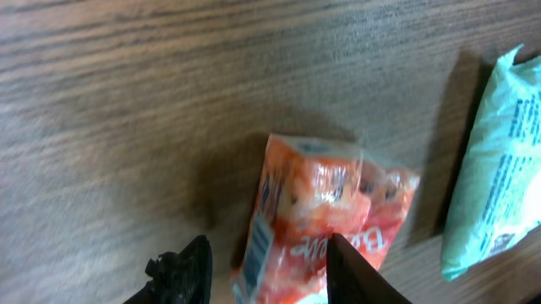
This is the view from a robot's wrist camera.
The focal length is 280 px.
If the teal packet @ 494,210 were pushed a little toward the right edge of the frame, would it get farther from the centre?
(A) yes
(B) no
A
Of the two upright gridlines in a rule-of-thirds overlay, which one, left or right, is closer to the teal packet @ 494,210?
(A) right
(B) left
A
